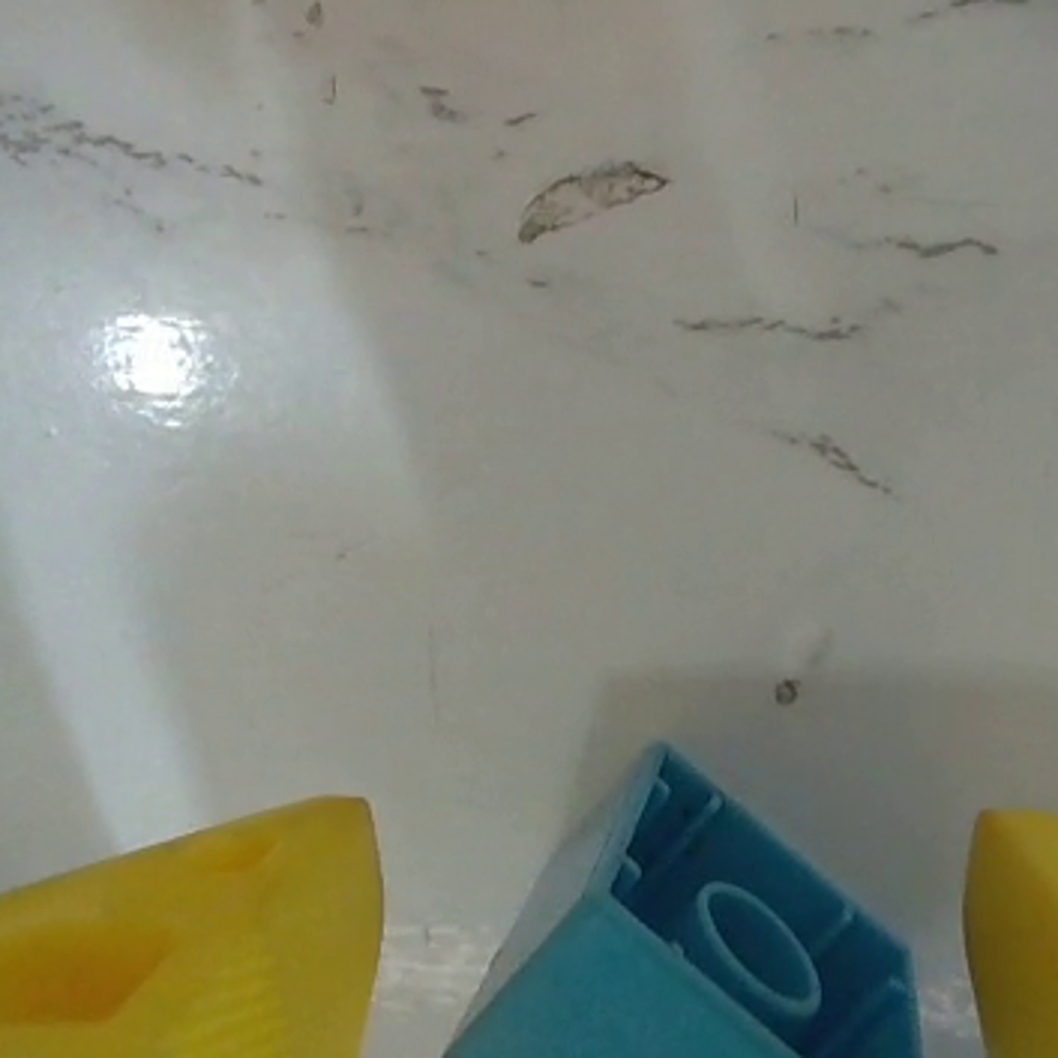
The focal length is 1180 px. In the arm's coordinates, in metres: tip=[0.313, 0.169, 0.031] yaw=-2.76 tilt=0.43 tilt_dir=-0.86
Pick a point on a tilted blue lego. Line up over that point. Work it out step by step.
Tilted blue lego: at (699, 975)
Where the gripper would land: (675, 866)
Error right in the image ≈ 0.003 m
Error up in the image ≈ -0.003 m
Image right, in the arm's axes = (cos(yaw), sin(yaw)) = (cos(-2.76), sin(-2.76)) = (-0.928, -0.372)
Image up, in the arm's axes = (-sin(yaw), cos(yaw)) = (0.372, -0.928)
Move = error right × image right + error up × image up = 0.003 × (-0.928, -0.372) + (-0.003) × (0.372, -0.928) = (-0.004, 0.002) m
Target = tip + move = (0.313, 0.169) + (-0.004, 0.002) = (0.309, 0.171) m
Length of the move = √((-0.004)² + 0.002²) = 0.004 m
Lined up already (within 0.02 m)? 0.004 < 0.02, so yes
